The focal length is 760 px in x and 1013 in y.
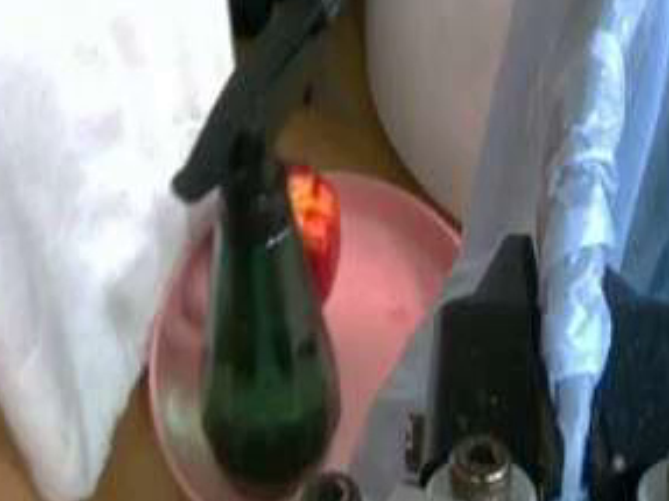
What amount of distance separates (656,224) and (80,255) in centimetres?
31.0

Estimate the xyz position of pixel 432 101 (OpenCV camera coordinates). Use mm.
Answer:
(69, -77, 518)

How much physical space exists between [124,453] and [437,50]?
0.27m

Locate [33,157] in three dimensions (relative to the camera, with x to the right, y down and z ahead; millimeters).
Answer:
(-130, -31, 368)

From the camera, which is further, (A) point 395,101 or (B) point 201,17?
(A) point 395,101

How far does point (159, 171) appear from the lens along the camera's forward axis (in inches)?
18.06

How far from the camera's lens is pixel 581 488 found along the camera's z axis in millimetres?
95

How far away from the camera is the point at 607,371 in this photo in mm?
99

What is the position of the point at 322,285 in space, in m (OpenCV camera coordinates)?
(-0.005, 0.016, 0.482)

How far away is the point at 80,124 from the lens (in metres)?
0.39

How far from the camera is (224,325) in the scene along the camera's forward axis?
0.39 metres

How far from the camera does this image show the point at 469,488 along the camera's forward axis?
0.09 metres

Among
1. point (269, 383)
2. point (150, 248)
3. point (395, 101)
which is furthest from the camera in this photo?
point (395, 101)

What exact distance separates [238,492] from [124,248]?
0.400 ft

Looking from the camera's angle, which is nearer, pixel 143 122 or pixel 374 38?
pixel 143 122

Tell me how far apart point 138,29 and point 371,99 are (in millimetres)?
257

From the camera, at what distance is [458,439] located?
0.09m

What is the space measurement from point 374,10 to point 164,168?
0.19m

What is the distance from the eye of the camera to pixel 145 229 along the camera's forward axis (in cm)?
46.4

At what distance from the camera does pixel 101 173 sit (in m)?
0.41

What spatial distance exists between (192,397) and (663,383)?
402mm

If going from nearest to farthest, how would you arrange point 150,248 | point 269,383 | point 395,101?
point 269,383
point 150,248
point 395,101
